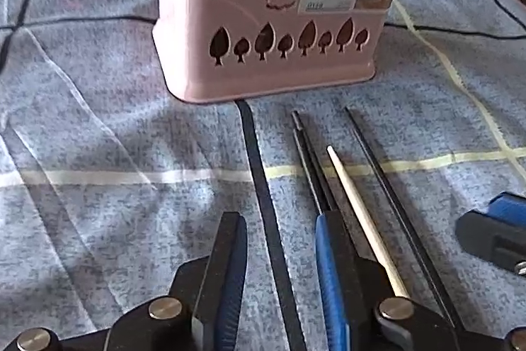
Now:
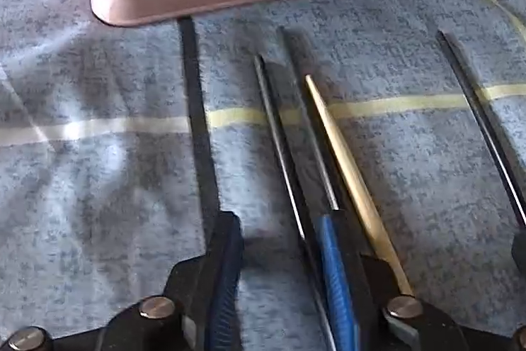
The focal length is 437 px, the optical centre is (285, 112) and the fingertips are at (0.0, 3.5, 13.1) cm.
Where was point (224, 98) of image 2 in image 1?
[275, 159]
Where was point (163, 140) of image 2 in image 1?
[236, 185]
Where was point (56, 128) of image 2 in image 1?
[156, 174]
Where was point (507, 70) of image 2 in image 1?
[470, 142]
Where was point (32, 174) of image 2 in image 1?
[142, 204]
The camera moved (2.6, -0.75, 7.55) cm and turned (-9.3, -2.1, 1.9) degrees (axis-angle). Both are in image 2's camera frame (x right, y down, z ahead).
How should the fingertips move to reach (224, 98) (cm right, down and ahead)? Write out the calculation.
In image 1: (275, 159)
Lens distortion: small
Without the rotation = (275, 159) rotated by (9.3, 2.1, -1.9) degrees = (291, 88)
Parallax in x = 291 - 224 = 67 px
Pixels from centre = 291 - 285 = 6 px
Depth = (focal length * move right - pixels from centre * move ahead) / parallax = (437 * 2.6 - 6 * 7.55) / 67 = (1136.2 - 45.3) / 67 = 1090.9 / 67 = 16.3 cm
Right of the camera = (x - centre x) * depth / focal length = (224 - 285) * 16.3 / 437 = -2.3 cm
Down from the camera = (y - centre y) * depth / focal length = (98 - 112) * 16.3 / 437 = -0.5 cm
From the fingertips = (right, down, depth) - fingertips = (-2.3, -0.5, 16.3) - (0.0, 3.5, 13.1) = (-2.3, -4.0, 3.2) cm
Would the fingertips close on that exact spot? no
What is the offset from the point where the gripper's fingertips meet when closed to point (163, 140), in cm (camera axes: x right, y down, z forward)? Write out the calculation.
In image 1: (236, 185)
Lens distortion: small
Without the rotation = (236, 185) rotated by (9.3, 2.1, -1.9) degrees = (254, 115)
Parallax in x = 254 - 163 = 91 px
Pixels from centre = 254 - 285 = -31 px
Depth = (focal length * move right - pixels from centre * move ahead) / parallax = (437 * 2.6 - (-31) * 7.55) / 91 = (1136.2 - (-234.05)) / 91 = 1370.25 / 91 = 15.1 cm
Right of the camera = (x - centre x) * depth / focal length = (163 - 285) * 15.1 / 437 = -4.2 cm
Down from the camera = (y - centre y) * depth / focal length = (140 - 112) * 15.1 / 437 = 1.0 cm
From the fingertips = (right, down, depth) - fingertips = (-4.2, 1.0, 15.1) - (0.0, 3.5, 13.1) = (-4.2, -2.5, 2.0) cm
Would the fingertips close on that exact spot? no
